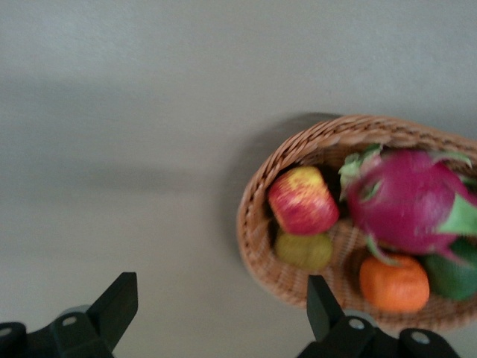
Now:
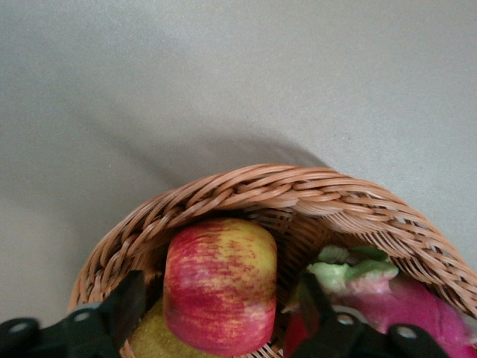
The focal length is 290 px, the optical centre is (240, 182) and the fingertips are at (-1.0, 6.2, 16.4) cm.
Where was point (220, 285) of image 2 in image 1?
[299, 199]
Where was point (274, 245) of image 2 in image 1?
[317, 170]
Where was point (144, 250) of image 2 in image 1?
[259, 205]
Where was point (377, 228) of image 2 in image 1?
[365, 135]
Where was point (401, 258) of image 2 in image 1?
[388, 142]
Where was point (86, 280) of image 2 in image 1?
[242, 232]
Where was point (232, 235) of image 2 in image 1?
[293, 176]
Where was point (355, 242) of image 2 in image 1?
[362, 146]
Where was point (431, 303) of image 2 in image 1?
[407, 155]
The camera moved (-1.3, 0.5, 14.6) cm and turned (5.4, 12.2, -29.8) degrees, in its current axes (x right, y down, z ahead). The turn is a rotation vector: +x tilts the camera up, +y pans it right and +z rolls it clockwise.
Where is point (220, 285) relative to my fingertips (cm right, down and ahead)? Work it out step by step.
Same point in image 1: (299, 199)
Lens distortion: small
With the camera's turn undone = (299, 199) rotated by (-5.4, -12.2, 29.8) degrees = (216, 236)
Parallax in y = 236 - 285 = -49 px
Pixels from centre = 236 - 182 = 54 px
Depth = (focal length × move down - pixels from centre × move ahead) / parallax = (290 × 0.5 - 54 × 14.6) / (-49) = (145 - 788.4) / (-49) = -643.4 / (-49) = 13.1 cm
Right of the camera = (x - centre x) × depth / focal length = (220 - 240) × 13.1 / 290 = -0.9 cm
Down from the camera = (y - centre y) × depth / focal length = (285 - 182) × 13.1 / 290 = 4.7 cm
From the fingertips = (right, down, depth) - fingertips = (-0.9, 4.7, 13.1) - (-1.0, 6.2, 16.4) = (0.1, -1.5, -3.3) cm
Would the fingertips close on that exact spot? no
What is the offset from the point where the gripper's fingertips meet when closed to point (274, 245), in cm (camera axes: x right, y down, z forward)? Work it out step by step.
Same point in image 1: (317, 170)
Lens distortion: small
With the camera's turn undone = (317, 170) rotated by (-5.4, -12.2, 29.8) degrees = (245, 220)
Parallax in x = 245 - 274 = -29 px
Pixels from centre = 245 - 240 = 5 px
Depth = (focal length × move right - pixels from centre × move ahead) / parallax = (290 × (-1.3) - 5 × 14.6) / (-29) = (-377 - 73) / (-29) = -450 / (-29) = 15.5 cm
Right of the camera = (x - centre x) × depth / focal length = (274 - 240) × 15.5 / 290 = 1.8 cm
Down from the camera = (y - centre y) × depth / focal length = (245 - 182) × 15.5 / 290 = 3.4 cm
From the fingertips = (right, down, depth) - fingertips = (1.8, 3.4, 15.5) - (-1.0, 6.2, 16.4) = (2.8, -2.8, -0.9) cm
Would the fingertips close on that exact spot? no
